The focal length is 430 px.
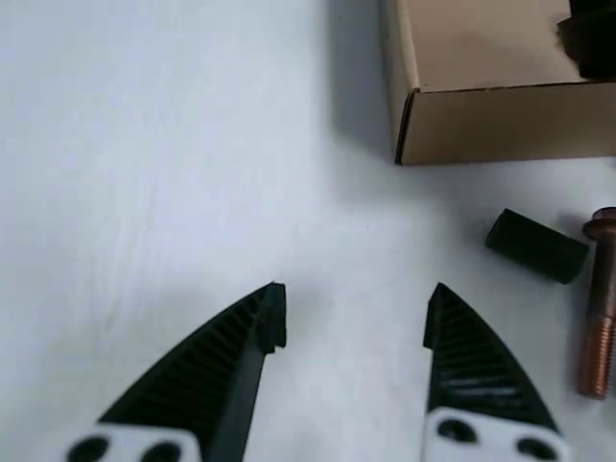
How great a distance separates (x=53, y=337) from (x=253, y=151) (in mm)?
125

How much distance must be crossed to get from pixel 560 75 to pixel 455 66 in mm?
53

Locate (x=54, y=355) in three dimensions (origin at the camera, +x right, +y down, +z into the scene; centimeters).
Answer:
(-10.8, 5.3, 18.5)

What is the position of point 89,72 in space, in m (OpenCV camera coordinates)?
(-0.130, -0.094, 0.259)

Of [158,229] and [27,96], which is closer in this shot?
[158,229]

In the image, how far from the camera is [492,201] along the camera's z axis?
0.201m

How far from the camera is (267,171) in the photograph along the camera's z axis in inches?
8.58

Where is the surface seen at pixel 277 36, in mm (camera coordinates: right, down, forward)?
(-18, -116, 260)

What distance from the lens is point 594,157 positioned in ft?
0.678

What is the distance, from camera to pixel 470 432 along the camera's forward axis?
2.91 inches

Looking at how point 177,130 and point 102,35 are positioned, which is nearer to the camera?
point 177,130

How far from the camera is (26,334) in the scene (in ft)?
0.624

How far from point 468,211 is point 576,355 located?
7.2 cm

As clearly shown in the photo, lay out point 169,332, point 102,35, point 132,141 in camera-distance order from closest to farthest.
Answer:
point 169,332 < point 132,141 < point 102,35

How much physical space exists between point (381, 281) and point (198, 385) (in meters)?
0.112

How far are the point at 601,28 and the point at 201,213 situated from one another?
217mm

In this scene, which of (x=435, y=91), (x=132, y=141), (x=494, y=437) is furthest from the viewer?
(x=132, y=141)

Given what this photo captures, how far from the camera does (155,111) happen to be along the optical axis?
0.792 feet

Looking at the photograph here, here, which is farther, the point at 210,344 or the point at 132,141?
the point at 132,141

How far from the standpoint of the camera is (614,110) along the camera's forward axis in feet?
0.569

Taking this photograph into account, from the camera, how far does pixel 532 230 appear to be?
0.175m

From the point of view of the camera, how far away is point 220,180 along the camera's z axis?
0.218m

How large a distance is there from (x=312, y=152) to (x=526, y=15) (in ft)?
0.488
